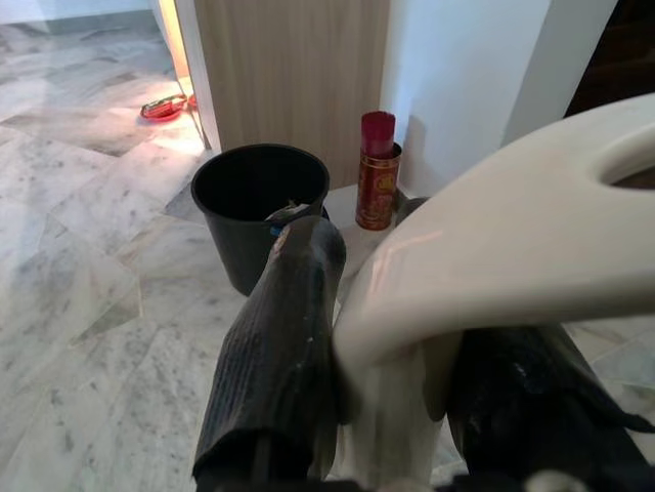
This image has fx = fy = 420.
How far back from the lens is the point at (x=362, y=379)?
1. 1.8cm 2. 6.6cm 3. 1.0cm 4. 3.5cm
2.
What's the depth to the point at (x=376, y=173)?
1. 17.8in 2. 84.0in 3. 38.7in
3.
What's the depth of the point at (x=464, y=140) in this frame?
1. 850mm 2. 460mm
1.
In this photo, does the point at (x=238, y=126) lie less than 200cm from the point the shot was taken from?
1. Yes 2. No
1.
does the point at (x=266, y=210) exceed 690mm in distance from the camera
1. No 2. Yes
2.
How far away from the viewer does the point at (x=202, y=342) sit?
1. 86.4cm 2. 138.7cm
1.
